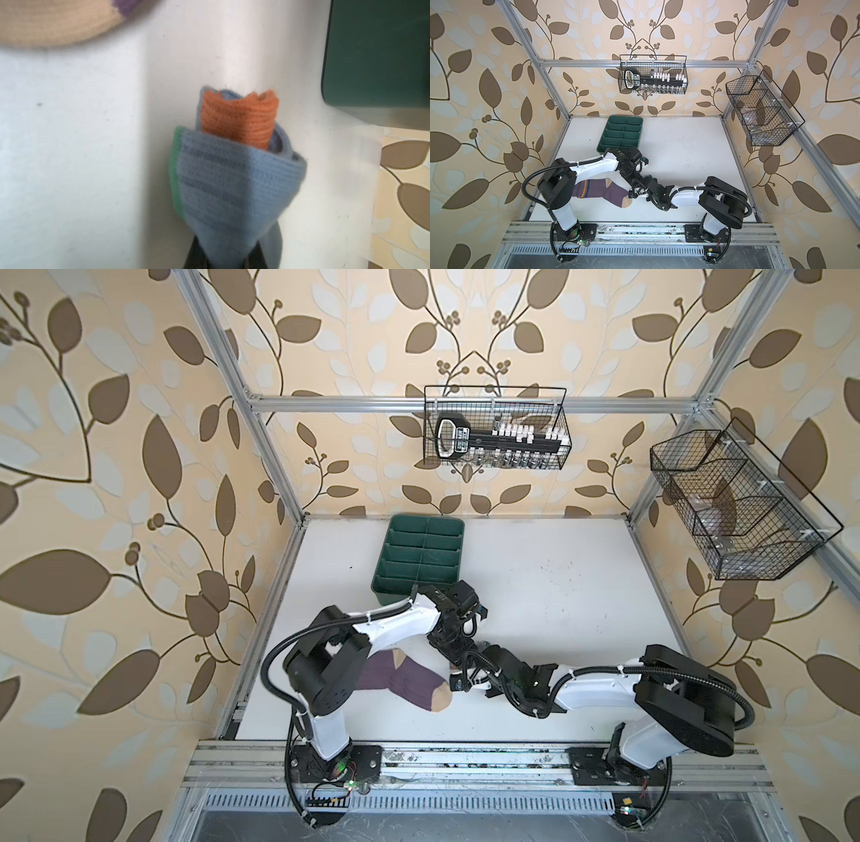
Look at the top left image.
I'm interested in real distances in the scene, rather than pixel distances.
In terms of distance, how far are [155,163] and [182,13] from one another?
7.5 cm

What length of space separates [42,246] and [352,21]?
0.890 feet

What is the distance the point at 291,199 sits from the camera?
0.070m

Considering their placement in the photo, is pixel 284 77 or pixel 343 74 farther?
pixel 343 74

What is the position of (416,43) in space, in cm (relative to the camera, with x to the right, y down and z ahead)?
(15.8, -6.7, 12.0)

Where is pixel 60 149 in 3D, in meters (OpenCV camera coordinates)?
(-0.058, 0.005, 0.066)

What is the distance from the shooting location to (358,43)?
0.155 metres

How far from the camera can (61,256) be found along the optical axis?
0.071m

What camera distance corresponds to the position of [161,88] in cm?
8.5

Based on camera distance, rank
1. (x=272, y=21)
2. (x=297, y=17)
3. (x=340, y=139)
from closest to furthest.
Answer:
(x=272, y=21)
(x=297, y=17)
(x=340, y=139)

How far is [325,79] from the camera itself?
0.180m

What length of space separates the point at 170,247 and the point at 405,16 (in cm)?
24.1

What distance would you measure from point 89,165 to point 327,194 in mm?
266

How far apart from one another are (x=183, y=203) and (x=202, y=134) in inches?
1.14

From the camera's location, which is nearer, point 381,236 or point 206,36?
point 206,36

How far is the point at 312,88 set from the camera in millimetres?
177

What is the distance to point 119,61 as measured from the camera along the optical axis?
0.073m

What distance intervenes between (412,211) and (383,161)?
4.84 inches

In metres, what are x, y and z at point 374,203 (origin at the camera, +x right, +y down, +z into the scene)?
(0.438, 0.176, 0.431)

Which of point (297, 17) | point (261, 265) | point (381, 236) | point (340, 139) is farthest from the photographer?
point (381, 236)

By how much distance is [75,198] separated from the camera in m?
0.071

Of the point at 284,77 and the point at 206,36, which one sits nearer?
the point at 206,36

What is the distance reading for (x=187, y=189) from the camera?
0.067m
